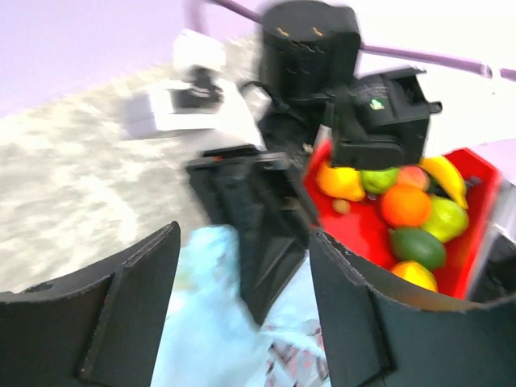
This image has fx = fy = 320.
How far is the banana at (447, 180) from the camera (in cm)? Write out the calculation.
Physical size ≈ 3.8 cm
Edges: (442, 186), (457, 171)
Apparent size = √((457 − 442)² + (186 − 171)²) = 21 px
Depth = focal length × physical size / apparent size = 320 × 3.8 / 21 = 57.9 cm
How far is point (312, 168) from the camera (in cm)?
52.5
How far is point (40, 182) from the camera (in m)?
0.448
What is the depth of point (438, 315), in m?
0.044
